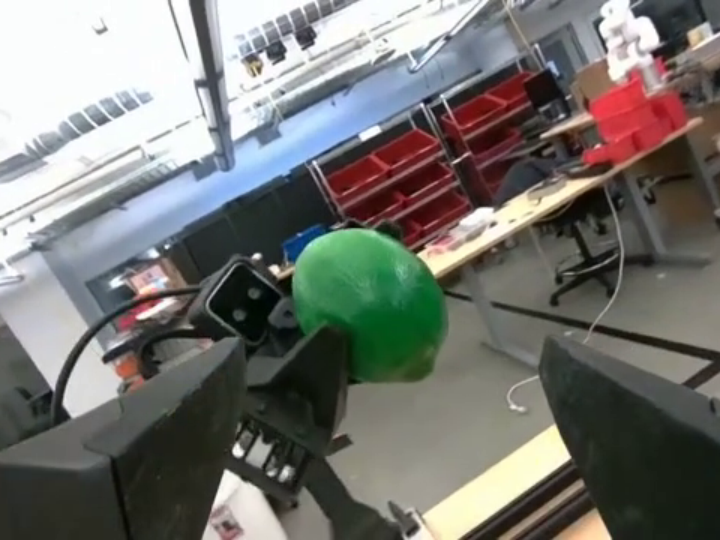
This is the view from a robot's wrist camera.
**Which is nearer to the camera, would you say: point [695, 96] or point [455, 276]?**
point [695, 96]

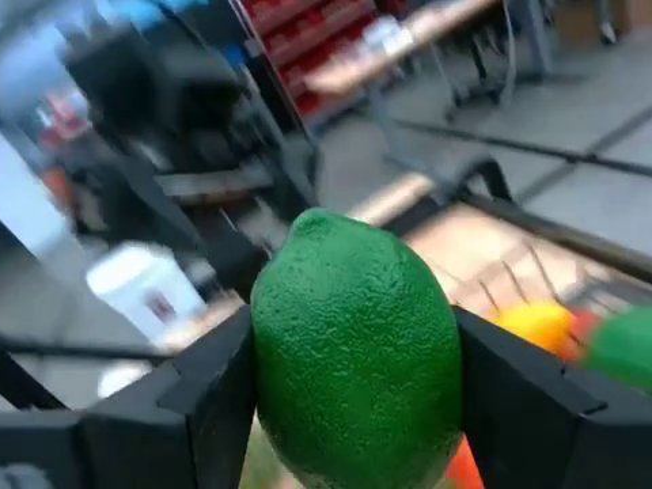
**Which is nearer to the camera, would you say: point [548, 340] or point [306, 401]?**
point [306, 401]

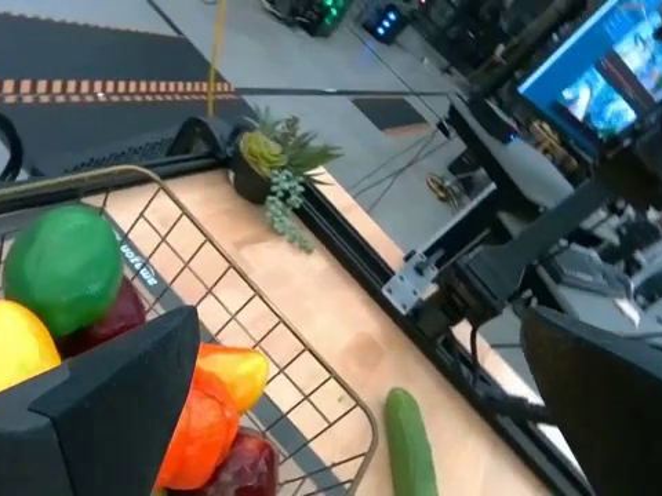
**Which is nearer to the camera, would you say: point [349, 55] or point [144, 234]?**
point [144, 234]

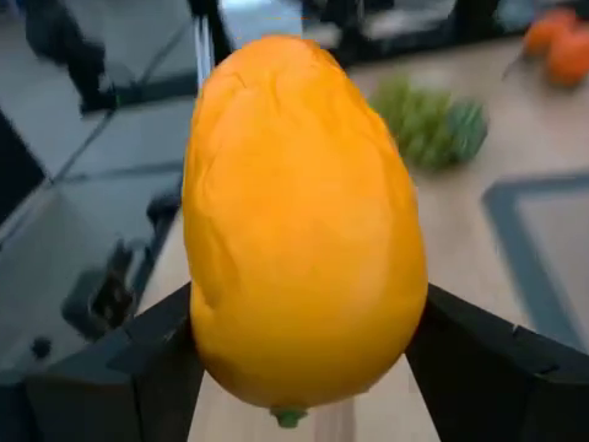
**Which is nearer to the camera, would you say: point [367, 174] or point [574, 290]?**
point [367, 174]

